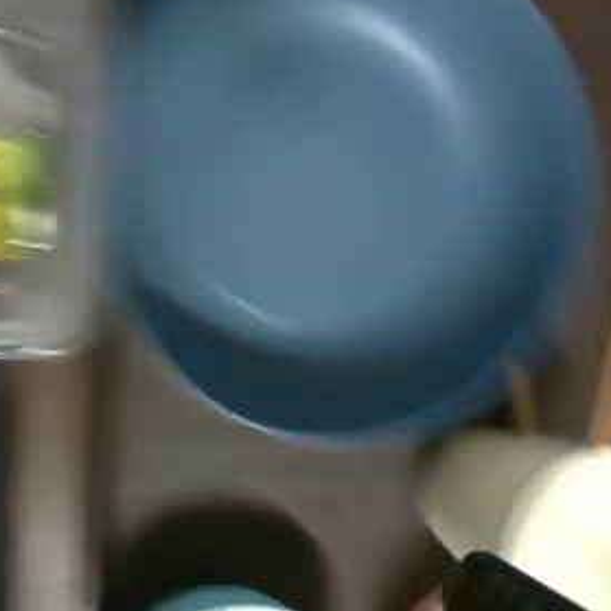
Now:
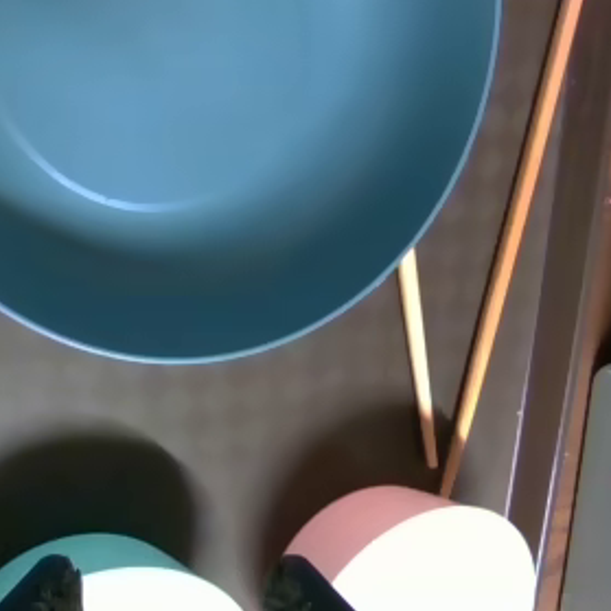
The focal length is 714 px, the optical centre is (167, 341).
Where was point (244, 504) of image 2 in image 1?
[368, 583]
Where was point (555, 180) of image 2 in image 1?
out of view
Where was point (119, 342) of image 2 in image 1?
[274, 422]
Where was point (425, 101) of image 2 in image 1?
[529, 249]
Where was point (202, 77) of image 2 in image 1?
[346, 227]
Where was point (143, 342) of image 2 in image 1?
[292, 424]
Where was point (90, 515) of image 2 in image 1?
[235, 571]
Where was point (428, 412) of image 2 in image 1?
hidden
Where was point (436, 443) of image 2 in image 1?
hidden
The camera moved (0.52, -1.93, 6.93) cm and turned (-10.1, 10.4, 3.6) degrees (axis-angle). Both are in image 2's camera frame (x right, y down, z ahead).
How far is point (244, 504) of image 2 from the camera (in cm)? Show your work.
Same point in image 1: (368, 583)
Lens distortion: small
With the camera's turn undone = (368, 583) rotated by (10.1, -10.4, -3.6) degrees = (238, 435)
Parallax in y = 435 - 504 = -69 px
Pixels from centre = 435 - 341 = 94 px
Depth = (focal length · move down - pixels from centre · move ahead) / parallax = (714 · (-1.93) - 94 · 6.93) / (-69) = (-1378.02 - 651.42) / (-69) = -2029.44 / (-69) = 29.4 cm
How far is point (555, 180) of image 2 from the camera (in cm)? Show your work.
Same point in image 1: out of view, so can't triangulate
Depth by eye ≈ 31.4 cm
